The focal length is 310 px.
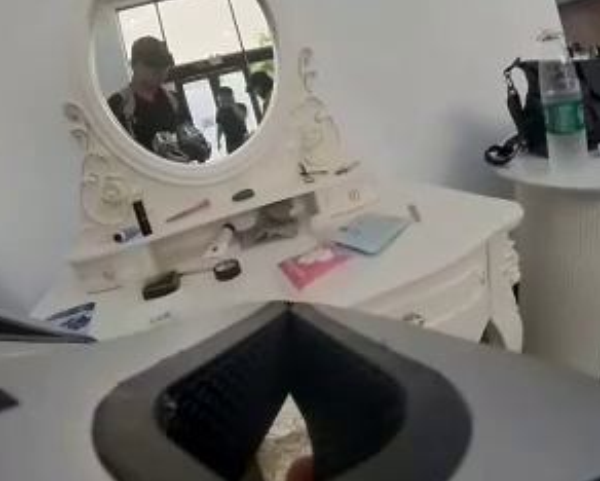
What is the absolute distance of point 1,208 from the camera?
0.557m

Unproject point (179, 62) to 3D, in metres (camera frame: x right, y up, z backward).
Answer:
(-0.287, 0.407, -0.618)

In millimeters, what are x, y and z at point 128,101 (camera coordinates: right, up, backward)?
(-399, 302, -605)

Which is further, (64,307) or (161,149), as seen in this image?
(161,149)

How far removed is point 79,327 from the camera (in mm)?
484

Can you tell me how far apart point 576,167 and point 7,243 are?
1.319 metres

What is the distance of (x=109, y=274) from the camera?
0.587 metres

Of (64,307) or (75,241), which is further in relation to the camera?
(75,241)

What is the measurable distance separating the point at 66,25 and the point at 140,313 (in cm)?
64.2

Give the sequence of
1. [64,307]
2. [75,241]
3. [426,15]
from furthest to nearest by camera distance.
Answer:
[426,15], [75,241], [64,307]

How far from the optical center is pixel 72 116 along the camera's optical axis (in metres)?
0.566

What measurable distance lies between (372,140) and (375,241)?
381 mm

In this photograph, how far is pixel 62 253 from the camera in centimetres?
64.6

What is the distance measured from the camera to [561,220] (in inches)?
24.30

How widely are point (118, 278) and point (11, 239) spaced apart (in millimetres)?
316

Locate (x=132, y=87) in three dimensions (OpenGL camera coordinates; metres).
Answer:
(-0.391, 0.336, -0.599)

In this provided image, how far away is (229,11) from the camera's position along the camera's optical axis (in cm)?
60.7

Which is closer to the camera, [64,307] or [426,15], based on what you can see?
[64,307]

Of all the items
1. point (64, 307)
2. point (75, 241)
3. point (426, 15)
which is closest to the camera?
point (64, 307)

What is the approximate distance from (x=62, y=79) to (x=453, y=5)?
1.168 meters

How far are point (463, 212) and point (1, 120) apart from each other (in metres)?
1.016

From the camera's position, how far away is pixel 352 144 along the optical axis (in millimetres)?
786

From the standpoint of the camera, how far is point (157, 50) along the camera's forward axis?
59.1cm
